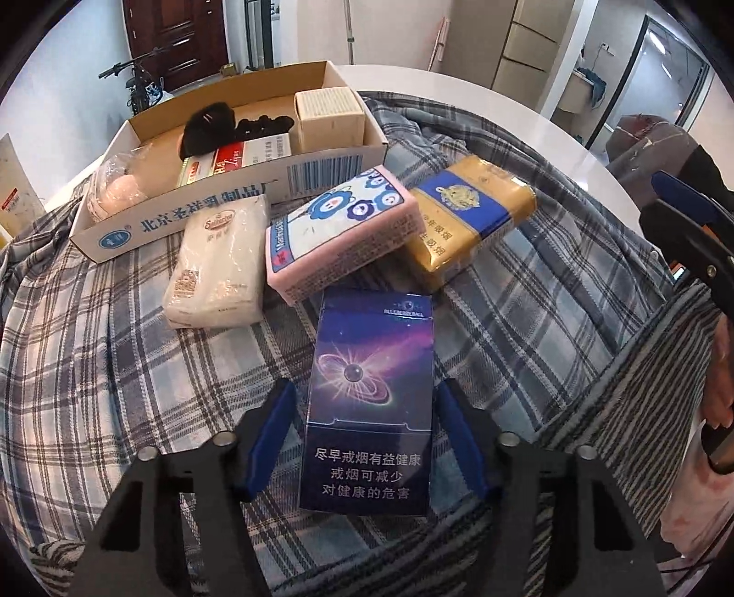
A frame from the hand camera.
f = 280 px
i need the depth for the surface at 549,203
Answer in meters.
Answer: The camera is 0.196 meters from the surface at 549,203.
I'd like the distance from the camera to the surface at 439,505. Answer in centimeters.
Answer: It's roughly 10.2 centimeters from the lens.
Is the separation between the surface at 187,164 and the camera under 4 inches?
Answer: No.
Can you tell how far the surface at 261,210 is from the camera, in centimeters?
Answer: About 14.4 centimeters from the camera.
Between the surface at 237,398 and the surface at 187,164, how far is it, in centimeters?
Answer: Around 17.4 centimeters, point to point.
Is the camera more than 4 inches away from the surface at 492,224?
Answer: Yes.
